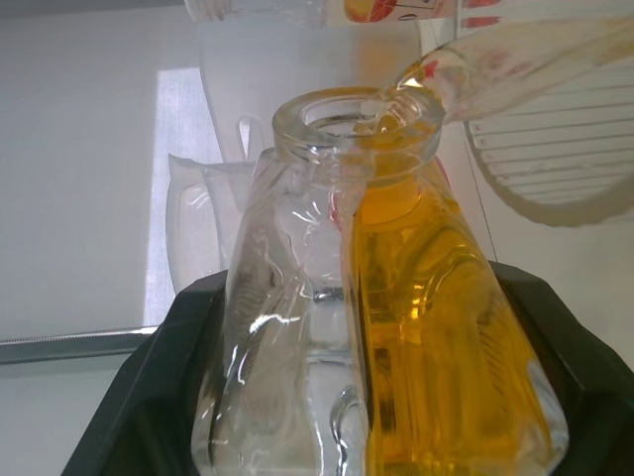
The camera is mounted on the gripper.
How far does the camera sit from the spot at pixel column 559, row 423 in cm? 6.1 cm
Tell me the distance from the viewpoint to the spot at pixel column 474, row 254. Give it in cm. 7.8 cm
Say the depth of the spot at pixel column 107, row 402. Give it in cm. 5.8 cm
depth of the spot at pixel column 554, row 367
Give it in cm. 6.3 cm
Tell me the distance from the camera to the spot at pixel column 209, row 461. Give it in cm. 6.1 cm
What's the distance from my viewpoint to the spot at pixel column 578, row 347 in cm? 6.4 cm
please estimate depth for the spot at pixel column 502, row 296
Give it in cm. 7.1 cm
